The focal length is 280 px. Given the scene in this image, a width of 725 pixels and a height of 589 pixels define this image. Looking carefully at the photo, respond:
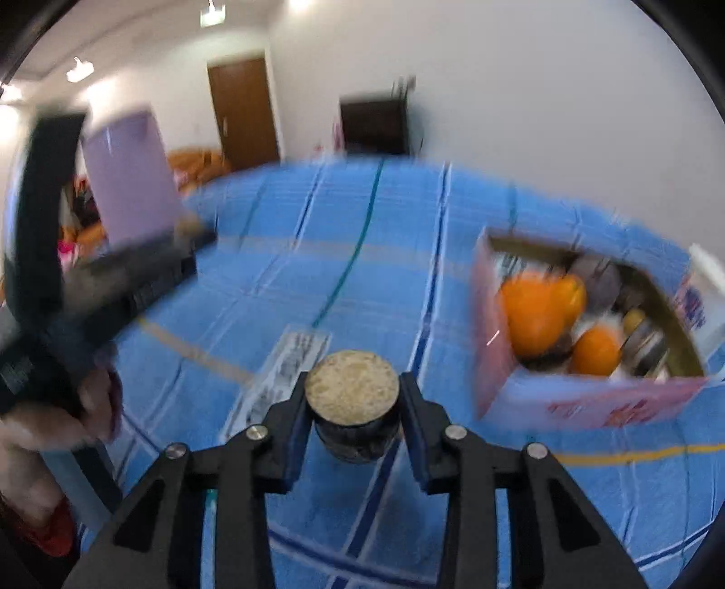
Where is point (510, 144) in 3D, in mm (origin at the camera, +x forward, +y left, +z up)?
(994, -741, 787)

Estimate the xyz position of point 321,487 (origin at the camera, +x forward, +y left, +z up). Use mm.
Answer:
(114, 16, -86)

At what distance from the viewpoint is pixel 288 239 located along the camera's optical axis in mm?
301

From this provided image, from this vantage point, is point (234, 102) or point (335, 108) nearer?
point (335, 108)

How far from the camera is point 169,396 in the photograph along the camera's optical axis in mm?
156

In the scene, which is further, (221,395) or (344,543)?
(221,395)

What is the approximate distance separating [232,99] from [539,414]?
4763 millimetres

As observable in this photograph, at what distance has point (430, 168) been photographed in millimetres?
280

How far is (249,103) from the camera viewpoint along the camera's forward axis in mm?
3174

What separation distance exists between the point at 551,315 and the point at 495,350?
0.039 m

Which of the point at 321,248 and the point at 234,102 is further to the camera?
the point at 234,102

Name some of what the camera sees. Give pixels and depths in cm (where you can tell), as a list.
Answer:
- cork lid (352, 385): 9.9 cm
- printed paper strip (281, 363): 17.5 cm
- box (589, 399)

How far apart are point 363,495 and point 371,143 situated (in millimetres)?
2070

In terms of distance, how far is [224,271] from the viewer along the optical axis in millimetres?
265

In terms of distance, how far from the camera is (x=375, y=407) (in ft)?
0.300

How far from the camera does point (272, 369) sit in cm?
17.1

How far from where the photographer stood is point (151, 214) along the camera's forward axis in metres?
0.289

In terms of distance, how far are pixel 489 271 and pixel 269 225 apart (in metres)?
0.257
